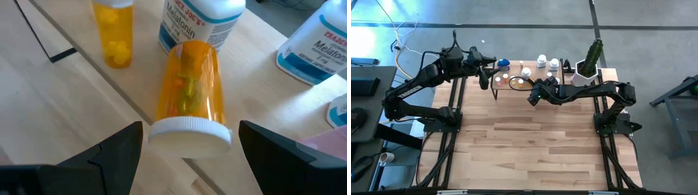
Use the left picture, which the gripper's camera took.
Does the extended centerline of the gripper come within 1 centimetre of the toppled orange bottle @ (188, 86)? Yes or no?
No
